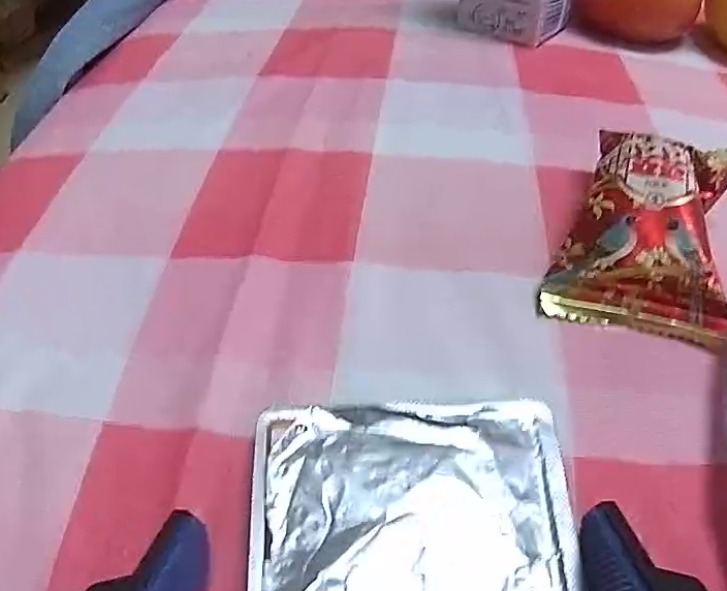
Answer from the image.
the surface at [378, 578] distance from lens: 4.1 inches
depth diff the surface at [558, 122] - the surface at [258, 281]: 2.3 inches
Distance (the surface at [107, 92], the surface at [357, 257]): 6.4 inches
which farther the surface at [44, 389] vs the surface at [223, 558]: the surface at [44, 389]
